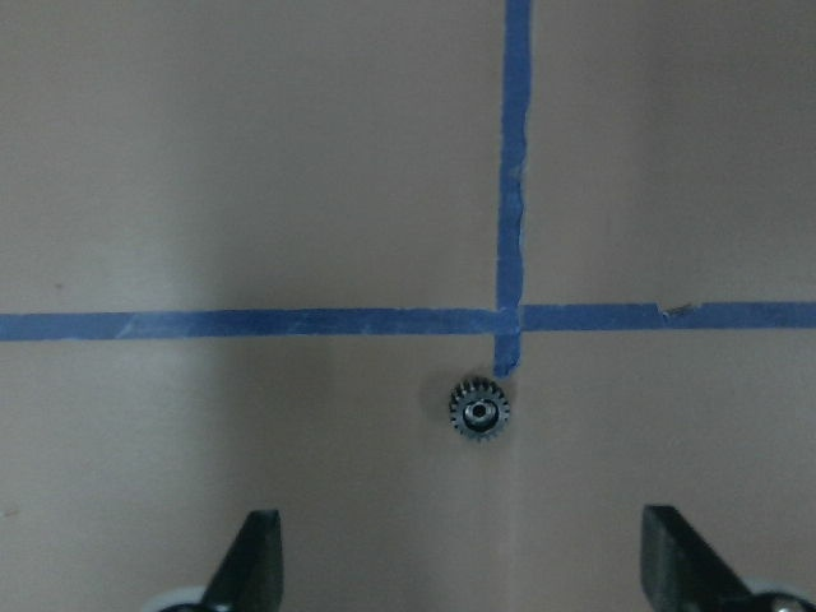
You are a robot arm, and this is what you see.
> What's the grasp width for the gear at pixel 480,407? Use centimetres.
About 2.2 cm
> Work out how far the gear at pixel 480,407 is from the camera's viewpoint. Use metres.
About 0.217 m
